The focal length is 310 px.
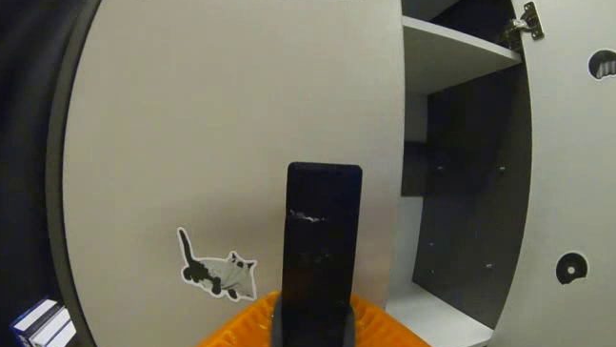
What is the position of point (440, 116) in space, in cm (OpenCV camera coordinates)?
(25.7, -12.2, 54.2)

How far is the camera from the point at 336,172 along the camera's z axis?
11.7 cm

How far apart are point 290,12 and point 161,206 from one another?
0.582 ft

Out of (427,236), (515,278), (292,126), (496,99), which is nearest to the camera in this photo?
(292,126)

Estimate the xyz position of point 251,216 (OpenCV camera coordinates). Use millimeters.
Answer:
(-34, 30, 180)

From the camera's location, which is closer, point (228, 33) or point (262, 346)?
point (262, 346)

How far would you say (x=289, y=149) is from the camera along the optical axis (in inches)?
6.91

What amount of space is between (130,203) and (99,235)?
0.049 m

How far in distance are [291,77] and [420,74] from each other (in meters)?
0.360

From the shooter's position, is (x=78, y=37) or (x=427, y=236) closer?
(x=78, y=37)

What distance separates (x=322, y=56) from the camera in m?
0.173

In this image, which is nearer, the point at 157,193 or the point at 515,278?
the point at 157,193

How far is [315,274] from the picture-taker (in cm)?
11.6

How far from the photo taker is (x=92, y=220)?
0.655 feet

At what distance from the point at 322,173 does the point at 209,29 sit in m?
0.165

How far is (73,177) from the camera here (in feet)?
0.645

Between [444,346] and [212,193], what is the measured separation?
391mm

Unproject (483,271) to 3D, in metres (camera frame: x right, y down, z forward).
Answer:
(0.267, 0.175, 0.392)

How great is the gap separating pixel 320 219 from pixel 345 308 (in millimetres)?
45

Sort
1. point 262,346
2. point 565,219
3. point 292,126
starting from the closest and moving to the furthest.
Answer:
point 262,346 < point 292,126 < point 565,219

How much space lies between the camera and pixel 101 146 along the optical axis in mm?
199

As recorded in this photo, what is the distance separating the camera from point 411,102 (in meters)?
0.584

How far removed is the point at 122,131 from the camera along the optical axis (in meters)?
0.199
